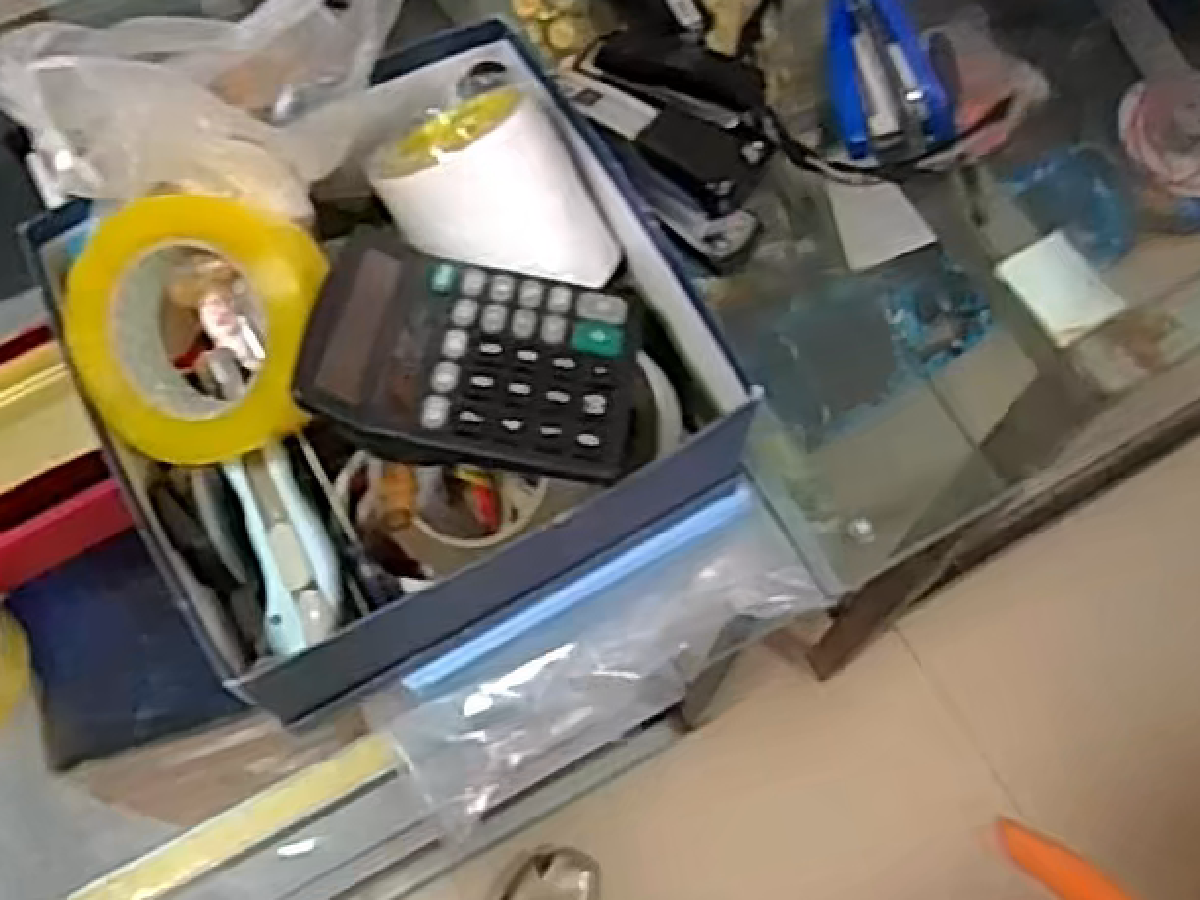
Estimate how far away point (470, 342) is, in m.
0.545
